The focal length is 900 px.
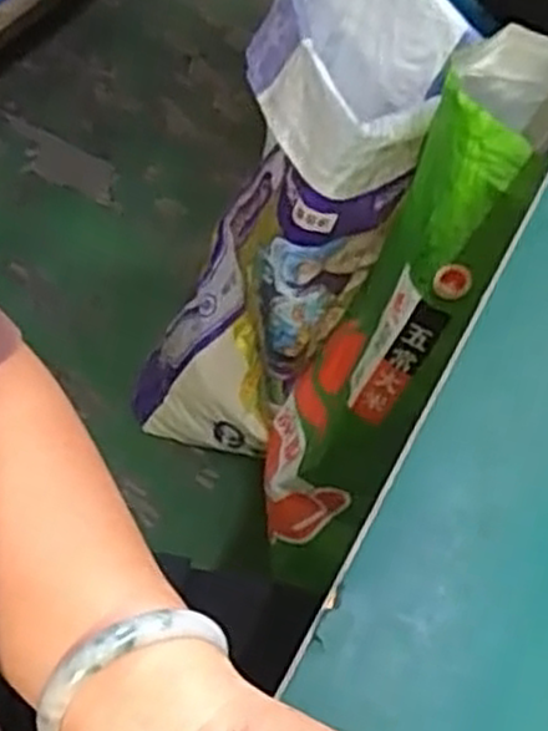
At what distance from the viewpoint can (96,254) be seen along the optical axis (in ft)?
4.693

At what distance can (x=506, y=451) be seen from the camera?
41.2 cm

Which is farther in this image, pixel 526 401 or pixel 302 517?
pixel 302 517

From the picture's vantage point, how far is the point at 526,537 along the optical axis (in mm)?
384

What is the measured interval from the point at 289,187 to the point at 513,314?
40.7cm

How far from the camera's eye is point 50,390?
1.124ft

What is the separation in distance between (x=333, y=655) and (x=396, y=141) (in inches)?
21.18

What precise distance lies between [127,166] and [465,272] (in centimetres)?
99.2

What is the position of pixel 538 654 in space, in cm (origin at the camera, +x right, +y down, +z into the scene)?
(10.3, 11.4, 35.1)

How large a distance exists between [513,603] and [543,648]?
0.021 m

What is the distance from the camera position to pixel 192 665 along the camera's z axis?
0.269 meters

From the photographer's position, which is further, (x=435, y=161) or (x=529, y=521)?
(x=435, y=161)

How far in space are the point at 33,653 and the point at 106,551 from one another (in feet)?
0.138

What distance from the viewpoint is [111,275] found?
136.6 cm

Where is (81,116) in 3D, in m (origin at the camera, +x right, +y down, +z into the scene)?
(-0.344, -0.430, 1.646)

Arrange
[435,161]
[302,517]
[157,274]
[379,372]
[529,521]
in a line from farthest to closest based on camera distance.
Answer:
[157,274]
[302,517]
[379,372]
[435,161]
[529,521]

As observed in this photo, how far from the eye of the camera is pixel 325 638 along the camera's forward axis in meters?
0.338

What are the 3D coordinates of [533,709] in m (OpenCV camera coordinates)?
(0.098, 0.131, 0.337)

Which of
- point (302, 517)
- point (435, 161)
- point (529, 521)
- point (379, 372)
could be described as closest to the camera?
point (529, 521)

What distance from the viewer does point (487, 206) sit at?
68.7 centimetres

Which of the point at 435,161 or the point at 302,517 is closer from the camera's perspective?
the point at 435,161

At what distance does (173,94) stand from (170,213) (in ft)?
0.888

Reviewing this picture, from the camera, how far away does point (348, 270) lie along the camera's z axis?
91.0cm
